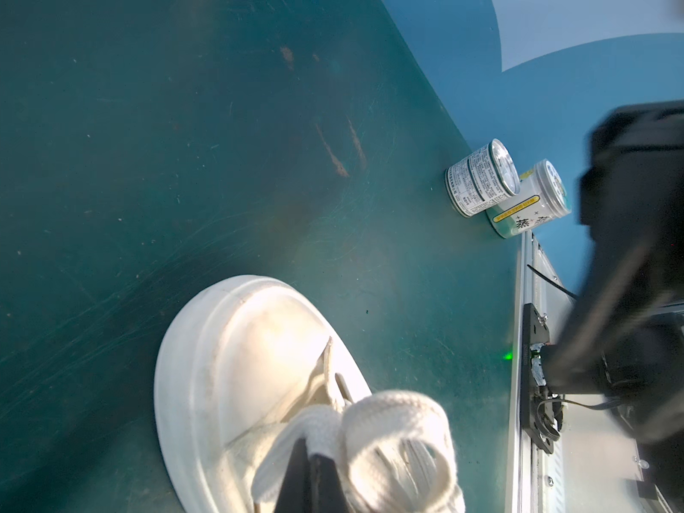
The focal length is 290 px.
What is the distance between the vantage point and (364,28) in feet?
1.26

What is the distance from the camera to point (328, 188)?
9.68 inches

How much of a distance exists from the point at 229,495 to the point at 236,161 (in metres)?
0.17

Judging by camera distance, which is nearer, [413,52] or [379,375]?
[379,375]

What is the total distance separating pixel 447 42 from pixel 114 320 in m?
0.54

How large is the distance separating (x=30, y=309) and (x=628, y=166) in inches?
9.27

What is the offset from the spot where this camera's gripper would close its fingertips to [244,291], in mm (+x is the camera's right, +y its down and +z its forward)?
(-32, -43, 30)

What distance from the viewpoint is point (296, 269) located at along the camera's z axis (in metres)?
0.20

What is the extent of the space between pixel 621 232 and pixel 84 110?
0.23 metres

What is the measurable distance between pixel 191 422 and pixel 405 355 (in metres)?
0.19

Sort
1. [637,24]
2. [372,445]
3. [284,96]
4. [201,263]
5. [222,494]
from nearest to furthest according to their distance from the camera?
1. [372,445]
2. [222,494]
3. [201,263]
4. [284,96]
5. [637,24]

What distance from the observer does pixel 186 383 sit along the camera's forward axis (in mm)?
107

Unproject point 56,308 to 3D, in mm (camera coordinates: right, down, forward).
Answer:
(-120, 20, 107)

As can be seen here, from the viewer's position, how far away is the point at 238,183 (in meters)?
0.19

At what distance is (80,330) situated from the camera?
4.32 inches

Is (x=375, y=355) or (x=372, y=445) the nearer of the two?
(x=372, y=445)

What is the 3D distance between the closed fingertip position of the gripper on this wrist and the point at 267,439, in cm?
2.7

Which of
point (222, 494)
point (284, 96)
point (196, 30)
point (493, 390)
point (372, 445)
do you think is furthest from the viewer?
point (493, 390)

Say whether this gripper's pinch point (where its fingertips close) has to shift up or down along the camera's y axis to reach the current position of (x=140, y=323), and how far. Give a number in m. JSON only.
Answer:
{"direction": "up", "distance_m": 0.028}

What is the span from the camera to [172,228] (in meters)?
0.15

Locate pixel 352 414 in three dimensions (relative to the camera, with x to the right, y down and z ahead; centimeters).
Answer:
(0.3, 4.5, 8.5)

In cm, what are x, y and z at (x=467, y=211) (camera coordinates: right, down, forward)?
(16.7, -5.4, 41.3)

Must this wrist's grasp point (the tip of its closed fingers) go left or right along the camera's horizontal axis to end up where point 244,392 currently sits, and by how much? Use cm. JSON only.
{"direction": "left", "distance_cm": 2.8}

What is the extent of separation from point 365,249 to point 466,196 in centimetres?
21.0

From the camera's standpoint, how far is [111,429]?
10.7 cm

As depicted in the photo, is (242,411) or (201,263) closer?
(242,411)

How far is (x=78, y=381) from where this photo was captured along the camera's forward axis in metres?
0.10
